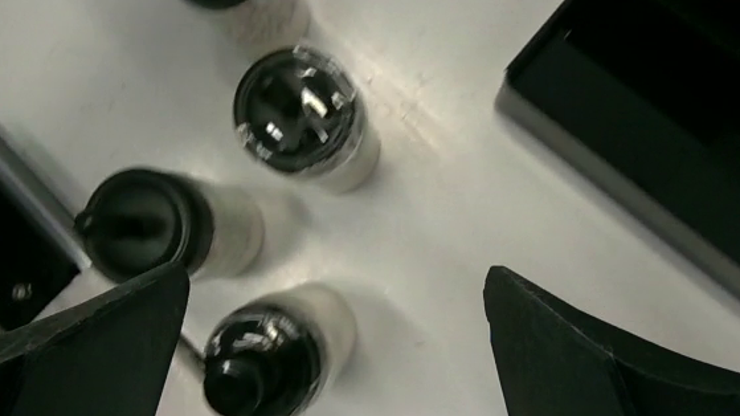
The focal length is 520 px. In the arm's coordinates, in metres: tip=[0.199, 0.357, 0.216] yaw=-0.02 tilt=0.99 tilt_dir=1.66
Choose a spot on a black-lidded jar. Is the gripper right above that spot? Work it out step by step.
Black-lidded jar: pixel (298, 111)
Where the gripper would land: (397, 273)
Offset right in the picture ≈ -0.036 m
Offset up in the picture ≈ 0.075 m
Picture right, in the arm's axes = (cos(yaw), sin(yaw)) = (cos(-0.02), sin(-0.02)) = (1.000, -0.020)
Picture up, in the arm's axes = (-sin(yaw), cos(yaw)) = (0.020, 1.000)
Move = offset right × picture right + offset up × picture up = -0.036 × (1.000, -0.020) + 0.075 × (0.020, 1.000) = (-0.034, 0.076) m
Target = tip + move = (0.199, 0.357) + (-0.034, 0.076) = (0.165, 0.433) m
Distance to move = √((-0.034)² + 0.076²) = 0.083 m
Lined up (within 0.02 m)? 0.083 ≥ 0.02, so no
